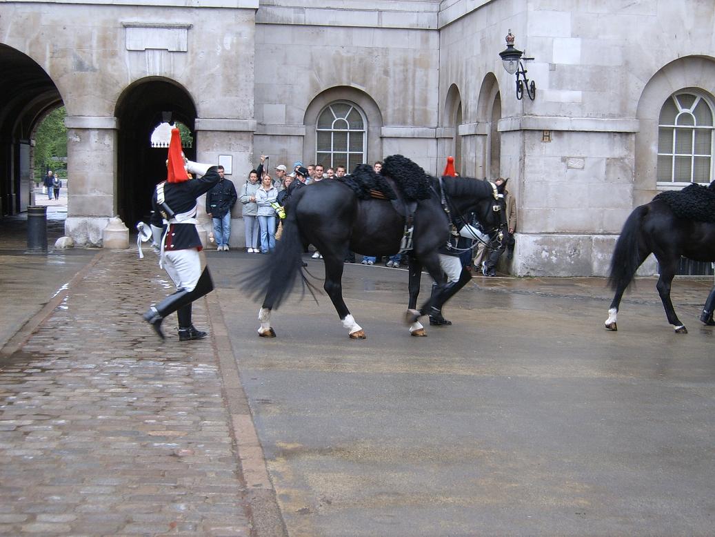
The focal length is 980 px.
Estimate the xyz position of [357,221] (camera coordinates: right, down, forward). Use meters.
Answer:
(0.00, -0.48, 10.17)

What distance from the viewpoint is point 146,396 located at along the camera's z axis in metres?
7.28

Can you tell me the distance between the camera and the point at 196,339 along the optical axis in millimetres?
9711

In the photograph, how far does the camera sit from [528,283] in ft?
52.6

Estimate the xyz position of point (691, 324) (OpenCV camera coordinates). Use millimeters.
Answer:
(4132, 687, 12164)

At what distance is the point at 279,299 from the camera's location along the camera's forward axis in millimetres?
9633

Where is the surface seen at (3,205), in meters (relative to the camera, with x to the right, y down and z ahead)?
(-11.12, -1.98, 30.81)

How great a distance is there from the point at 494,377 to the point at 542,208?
29.0 feet

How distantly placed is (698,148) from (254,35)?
30.4 ft

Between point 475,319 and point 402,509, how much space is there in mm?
6911

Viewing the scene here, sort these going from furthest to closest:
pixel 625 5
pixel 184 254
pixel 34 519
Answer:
pixel 625 5 → pixel 184 254 → pixel 34 519

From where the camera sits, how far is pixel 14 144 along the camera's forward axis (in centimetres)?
3300

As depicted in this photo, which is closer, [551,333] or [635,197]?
[551,333]

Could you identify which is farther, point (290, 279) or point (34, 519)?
point (290, 279)

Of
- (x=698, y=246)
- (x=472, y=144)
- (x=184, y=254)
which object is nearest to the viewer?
(x=184, y=254)

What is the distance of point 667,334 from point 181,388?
6131 mm

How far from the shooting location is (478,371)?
8.67 meters

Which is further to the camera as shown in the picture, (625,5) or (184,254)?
(625,5)

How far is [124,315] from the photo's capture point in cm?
1105

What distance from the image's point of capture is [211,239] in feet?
66.1

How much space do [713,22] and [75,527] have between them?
51.3 feet

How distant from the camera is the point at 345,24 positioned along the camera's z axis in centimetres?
2177

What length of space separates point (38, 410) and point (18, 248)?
13.4 m
